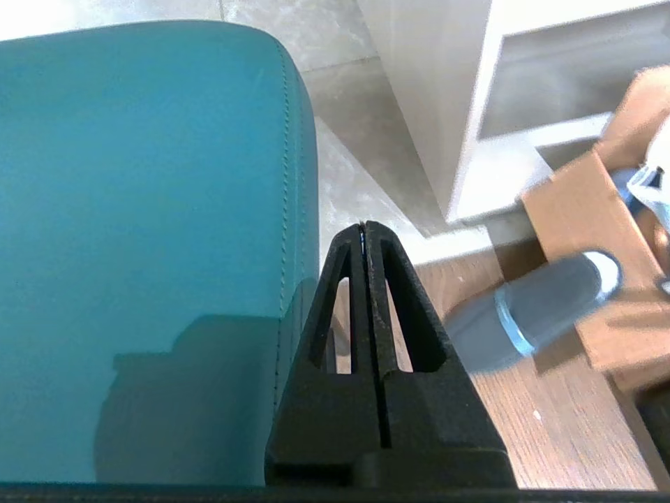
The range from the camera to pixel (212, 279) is 20.6cm.
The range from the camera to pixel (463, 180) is 77.9cm.
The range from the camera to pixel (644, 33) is 90.3cm.
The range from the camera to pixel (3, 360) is 19.9cm.
